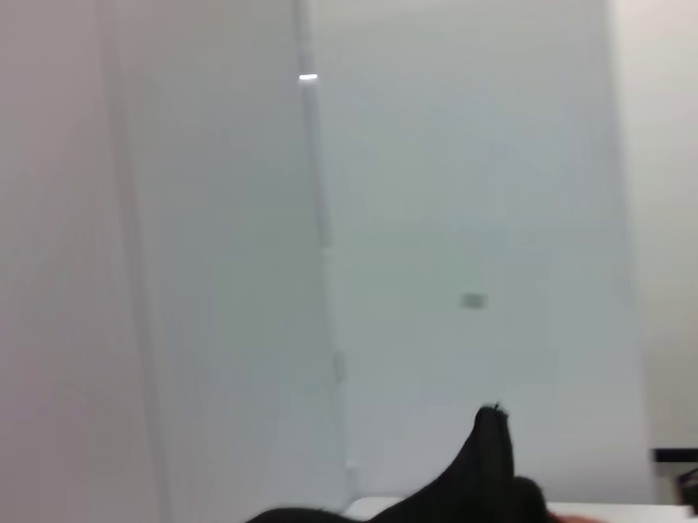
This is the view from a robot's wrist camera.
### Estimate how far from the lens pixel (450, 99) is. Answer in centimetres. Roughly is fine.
89 centimetres from the camera.

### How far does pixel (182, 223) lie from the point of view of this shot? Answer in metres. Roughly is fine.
Its depth is about 0.65 metres.

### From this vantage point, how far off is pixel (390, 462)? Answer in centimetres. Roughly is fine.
The camera is 96 centimetres from pixel (390, 462).

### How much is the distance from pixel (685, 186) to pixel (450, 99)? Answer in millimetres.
Somewhere around 1056 millimetres.

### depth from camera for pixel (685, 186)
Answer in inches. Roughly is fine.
I'd estimate 66 inches.

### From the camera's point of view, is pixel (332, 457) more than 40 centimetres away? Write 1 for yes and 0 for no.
1

